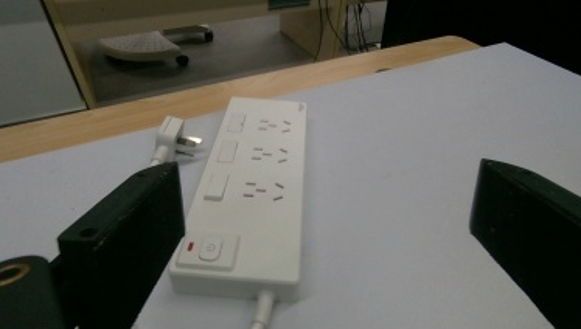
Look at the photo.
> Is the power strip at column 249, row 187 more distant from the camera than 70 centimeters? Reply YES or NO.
NO
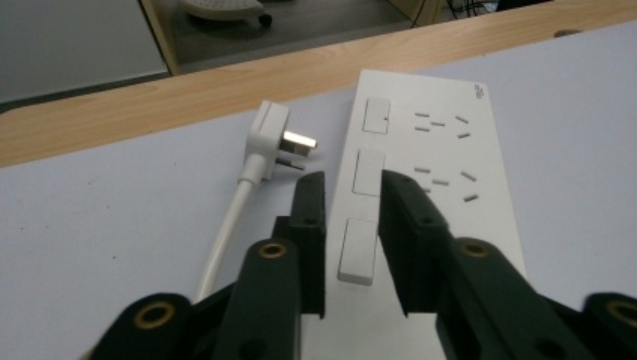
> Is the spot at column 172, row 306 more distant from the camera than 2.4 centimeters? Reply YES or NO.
YES
